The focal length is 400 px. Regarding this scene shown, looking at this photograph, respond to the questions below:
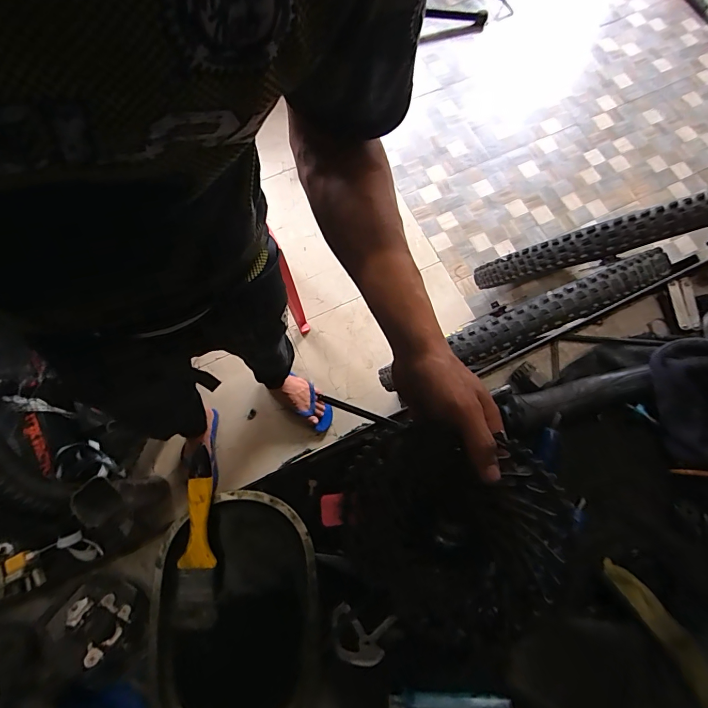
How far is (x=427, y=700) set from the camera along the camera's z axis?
1.215ft

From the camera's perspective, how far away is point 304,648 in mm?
384

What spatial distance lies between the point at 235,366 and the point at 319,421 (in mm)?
331

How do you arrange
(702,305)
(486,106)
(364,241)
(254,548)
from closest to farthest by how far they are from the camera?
(364,241), (254,548), (702,305), (486,106)

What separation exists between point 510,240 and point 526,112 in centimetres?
61.2

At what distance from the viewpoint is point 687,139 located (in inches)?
60.87

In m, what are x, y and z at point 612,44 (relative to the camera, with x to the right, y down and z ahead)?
(1.075, -1.292, 1.666)

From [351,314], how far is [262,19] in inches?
43.66

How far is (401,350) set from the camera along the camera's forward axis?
367 millimetres

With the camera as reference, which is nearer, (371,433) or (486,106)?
(371,433)

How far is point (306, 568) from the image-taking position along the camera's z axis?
15.47 inches

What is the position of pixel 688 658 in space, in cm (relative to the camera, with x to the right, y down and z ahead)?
(28.4, 25.8, 35.4)

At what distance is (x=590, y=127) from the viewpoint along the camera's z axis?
158.9 centimetres

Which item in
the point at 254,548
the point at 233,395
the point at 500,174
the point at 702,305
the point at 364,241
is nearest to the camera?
the point at 364,241

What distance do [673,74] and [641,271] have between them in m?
1.626

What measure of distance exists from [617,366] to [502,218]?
1.166 m

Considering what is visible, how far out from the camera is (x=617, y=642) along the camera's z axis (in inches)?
14.52

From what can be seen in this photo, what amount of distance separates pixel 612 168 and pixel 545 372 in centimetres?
146.1

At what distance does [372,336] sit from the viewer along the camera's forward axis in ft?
4.147

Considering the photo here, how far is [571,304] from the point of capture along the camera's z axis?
0.678 m

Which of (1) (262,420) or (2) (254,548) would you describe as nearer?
(2) (254,548)

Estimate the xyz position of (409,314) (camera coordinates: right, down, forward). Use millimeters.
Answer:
(49, -36, 358)
